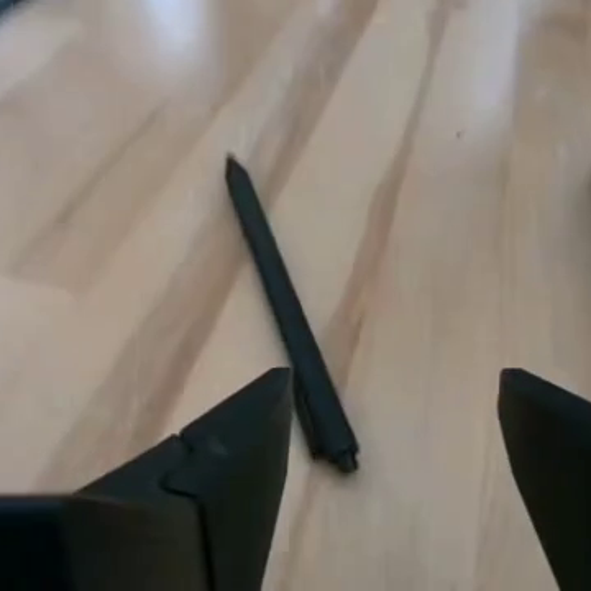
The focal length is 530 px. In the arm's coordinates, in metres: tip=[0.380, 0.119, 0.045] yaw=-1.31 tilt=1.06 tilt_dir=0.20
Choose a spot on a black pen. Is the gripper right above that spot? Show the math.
Black pen: pixel (317, 404)
Where the gripper would land: (361, 486)
Error right in the image ≈ -0.014 m
Error up in the image ≈ 0.022 m
Image right, in the arm's axes = (cos(yaw), sin(yaw)) = (cos(-1.31), sin(-1.31)) = (0.258, -0.966)
Image up, in the arm's axes = (-sin(yaw), cos(yaw)) = (0.966, 0.258)
Move = error right * image right + error up * image up = -0.014 * (0.258, -0.966) + 0.022 * (0.966, 0.258) = (0.018, 0.019) m
New position = tip + move = (0.380, 0.119) + (0.018, 0.019) = (0.398, 0.138) m
Distance to move = sqrt(0.018^2 + 0.019^2) = 0.026 m
Lined up (within 0.02 m)? 0.026 >= 0.02, so no
